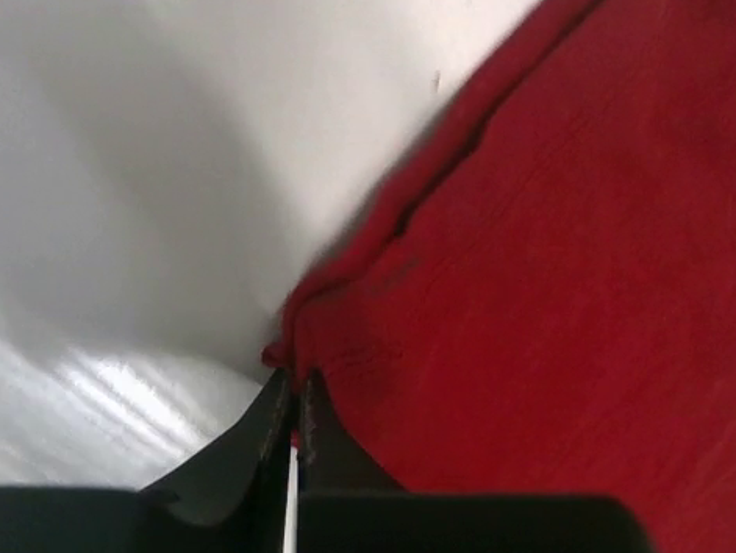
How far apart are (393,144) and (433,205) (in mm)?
20

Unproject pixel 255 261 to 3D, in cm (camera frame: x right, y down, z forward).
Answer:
(-2.4, -0.3, 12.9)

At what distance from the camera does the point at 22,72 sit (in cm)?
9.3

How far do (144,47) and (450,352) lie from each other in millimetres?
109

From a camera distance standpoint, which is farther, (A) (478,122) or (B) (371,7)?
(A) (478,122)

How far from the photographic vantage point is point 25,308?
0.366 ft

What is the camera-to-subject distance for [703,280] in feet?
0.70

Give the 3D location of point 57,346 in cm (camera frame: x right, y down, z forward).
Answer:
(-6.3, 1.4, 11.8)

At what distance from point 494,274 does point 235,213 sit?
0.244ft

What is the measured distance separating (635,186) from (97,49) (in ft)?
0.46

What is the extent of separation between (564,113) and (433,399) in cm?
8.2

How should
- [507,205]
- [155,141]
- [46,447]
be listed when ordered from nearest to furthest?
[155,141] → [46,447] → [507,205]

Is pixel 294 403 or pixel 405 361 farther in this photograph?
pixel 405 361

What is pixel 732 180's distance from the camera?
19.3 centimetres

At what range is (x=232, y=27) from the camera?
105 mm

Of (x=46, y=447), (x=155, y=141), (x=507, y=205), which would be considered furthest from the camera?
(x=507, y=205)

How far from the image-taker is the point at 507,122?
14.3cm

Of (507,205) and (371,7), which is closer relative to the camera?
(371,7)

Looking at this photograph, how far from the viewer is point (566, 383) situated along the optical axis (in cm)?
20.2

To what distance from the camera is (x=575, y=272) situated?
180 mm

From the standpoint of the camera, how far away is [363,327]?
151mm

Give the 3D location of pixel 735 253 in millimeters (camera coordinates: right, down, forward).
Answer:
(122, -7, 213)

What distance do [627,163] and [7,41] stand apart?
14.6 cm
